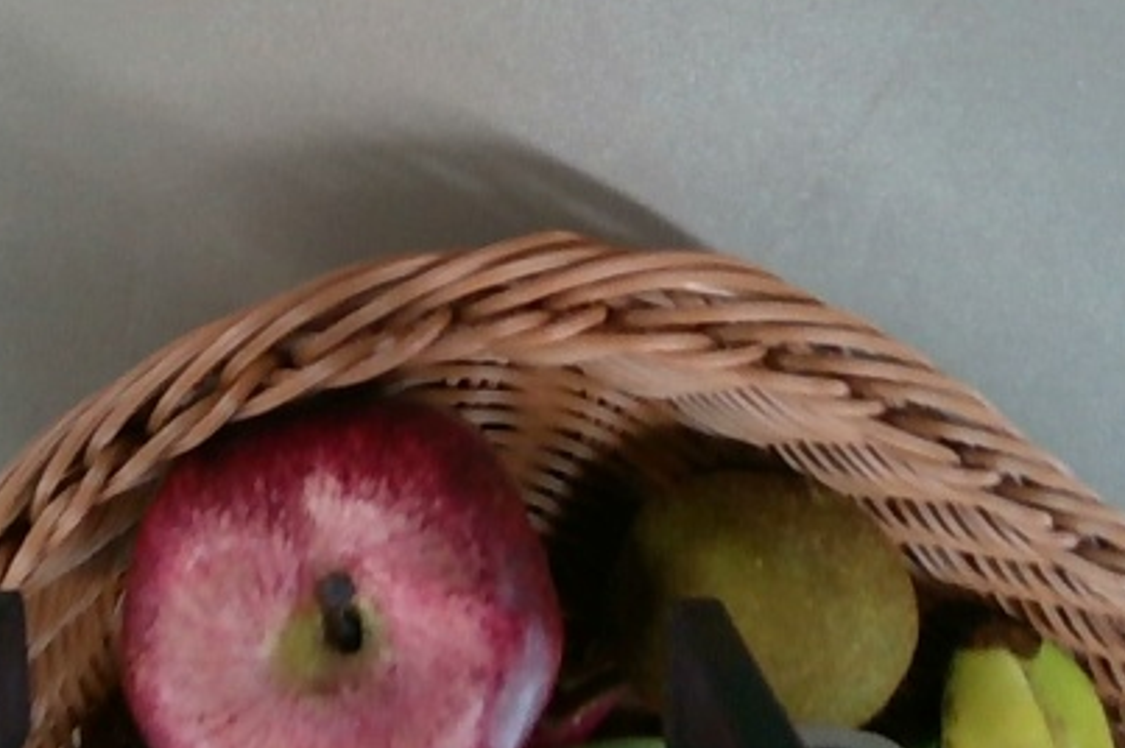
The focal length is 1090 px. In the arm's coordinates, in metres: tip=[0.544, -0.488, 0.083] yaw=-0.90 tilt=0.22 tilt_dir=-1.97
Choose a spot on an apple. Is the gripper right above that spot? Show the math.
Apple: pixel (339, 615)
Going straight down, the gripper lands at: (345, 658)
Offset right in the picture ≈ -0.001 m
Offset up in the picture ≈ 0.006 m
Picture right, in the arm's axes = (cos(yaw), sin(yaw)) = (cos(-0.90), sin(-0.90)) = (0.622, -0.783)
Picture up, in the arm's axes = (-sin(yaw), cos(yaw)) = (0.783, 0.622)
Move = offset right × picture right + offset up × picture up = -0.001 × (0.622, -0.783) + 0.006 × (0.783, 0.622) = (0.004, 0.005) m
Target = tip + move = (0.544, -0.488) + (0.004, 0.005) = (0.548, -0.483) m
Length of the move = √(0.004² + 0.005²) = 0.006 m
Lined up (within 0.02 m)? 0.006 < 0.02, so yes
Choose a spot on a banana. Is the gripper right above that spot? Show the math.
Banana: pixel (1028, 727)
Going straight down, the gripper lands at: (345, 658)
Offset right in the picture ≈ 0.147 m
Offset up in the picture ≈ -0.061 m
Picture right, in the arm's axes = (cos(yaw), sin(yaw)) = (cos(-0.90), sin(-0.90)) = (0.622, -0.783)
Picture up, in the arm's axes = (-sin(yaw), cos(yaw)) = (0.783, 0.622)
Move = offset right × picture right + offset up × picture up = 0.147 × (0.622, -0.783) + (-0.061) × (0.783, 0.622) = (0.044, -0.153) m
Target = tip + move = (0.544, -0.488) + (0.044, -0.153) = (0.588, -0.641) m
Length of the move = √(0.044² + (-0.153)²) = 0.159 m
Lined up (within 0.02 m)? 0.159 ≥ 0.02, so no
